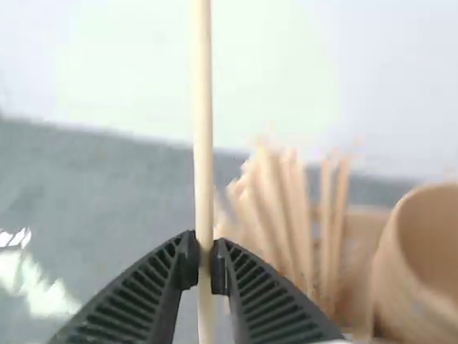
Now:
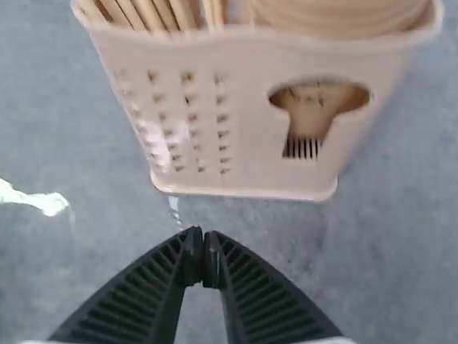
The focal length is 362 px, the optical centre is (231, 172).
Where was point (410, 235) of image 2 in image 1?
out of view
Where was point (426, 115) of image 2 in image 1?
out of view
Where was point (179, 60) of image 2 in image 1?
hidden
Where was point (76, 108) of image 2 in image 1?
hidden
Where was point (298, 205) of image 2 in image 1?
out of view
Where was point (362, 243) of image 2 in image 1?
out of view
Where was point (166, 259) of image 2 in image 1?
on the gripper
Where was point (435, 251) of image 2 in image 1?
out of view
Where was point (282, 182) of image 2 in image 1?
out of view
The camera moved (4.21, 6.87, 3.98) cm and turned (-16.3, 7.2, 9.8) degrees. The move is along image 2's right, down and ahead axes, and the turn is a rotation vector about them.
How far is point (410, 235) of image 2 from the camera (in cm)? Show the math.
Same point in image 1: out of view, so can't triangulate
Depth by eye ≈ 26.0 cm
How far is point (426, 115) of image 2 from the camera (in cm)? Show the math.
Same point in image 1: out of view, so can't triangulate
Depth by eye ≈ 31.1 cm
